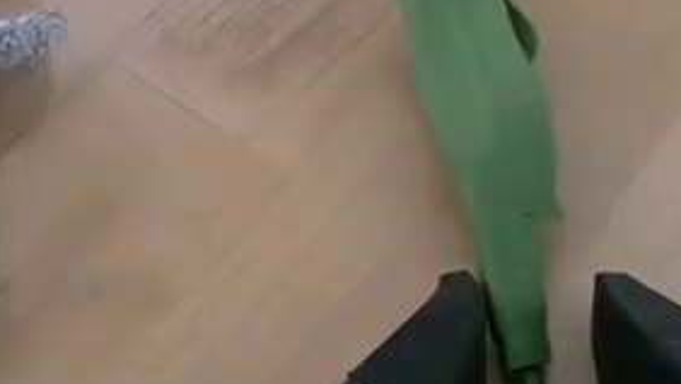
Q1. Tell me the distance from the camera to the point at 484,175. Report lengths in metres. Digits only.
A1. 0.106

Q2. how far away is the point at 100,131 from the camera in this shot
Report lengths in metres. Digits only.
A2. 0.147

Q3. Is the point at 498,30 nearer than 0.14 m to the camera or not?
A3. yep

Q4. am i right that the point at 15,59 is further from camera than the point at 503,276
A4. yep

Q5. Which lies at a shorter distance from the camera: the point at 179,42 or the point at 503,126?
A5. point at 503,126

